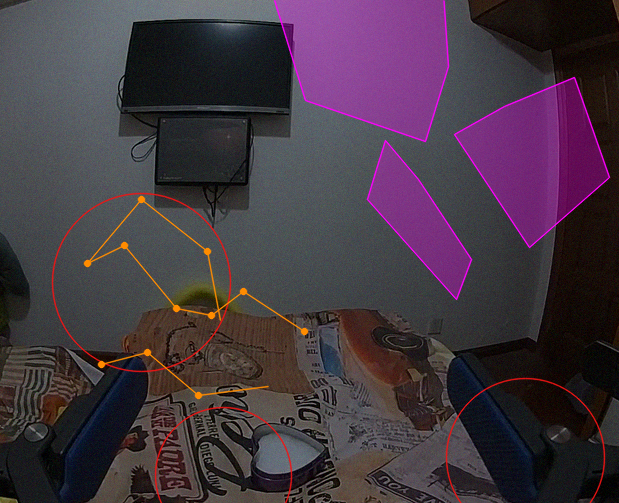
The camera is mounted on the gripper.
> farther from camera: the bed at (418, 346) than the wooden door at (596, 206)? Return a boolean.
false
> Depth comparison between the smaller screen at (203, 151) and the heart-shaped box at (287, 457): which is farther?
the smaller screen
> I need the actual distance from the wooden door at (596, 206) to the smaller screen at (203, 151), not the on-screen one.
7.0 feet
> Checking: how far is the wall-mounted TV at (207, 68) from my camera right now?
4.4 feet
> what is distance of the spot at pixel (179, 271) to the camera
5.0 feet
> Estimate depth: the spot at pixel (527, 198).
6.3 feet
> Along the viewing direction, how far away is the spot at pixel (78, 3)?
3.9 feet
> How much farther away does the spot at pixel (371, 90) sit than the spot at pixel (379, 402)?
3.1 feet
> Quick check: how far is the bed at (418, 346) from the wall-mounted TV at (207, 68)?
4.4 feet
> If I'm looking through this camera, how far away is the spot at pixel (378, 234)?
5.7 feet
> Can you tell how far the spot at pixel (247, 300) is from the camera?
5.3 feet
